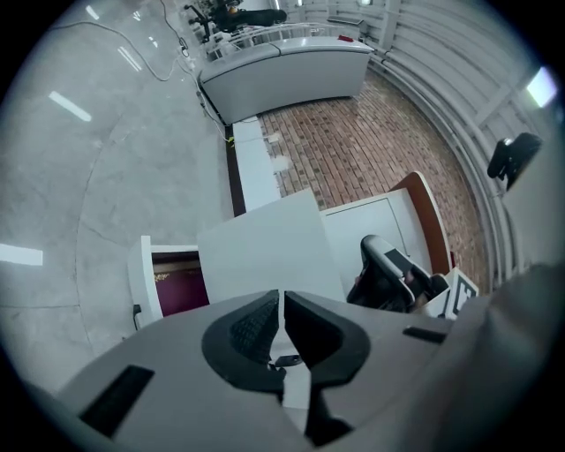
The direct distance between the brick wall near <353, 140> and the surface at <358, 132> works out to 13.2 cm.
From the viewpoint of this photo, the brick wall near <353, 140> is 94.8 cm away.
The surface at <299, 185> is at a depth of 94.3 cm.
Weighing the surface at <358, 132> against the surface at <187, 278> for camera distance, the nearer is the surface at <187, 278>.
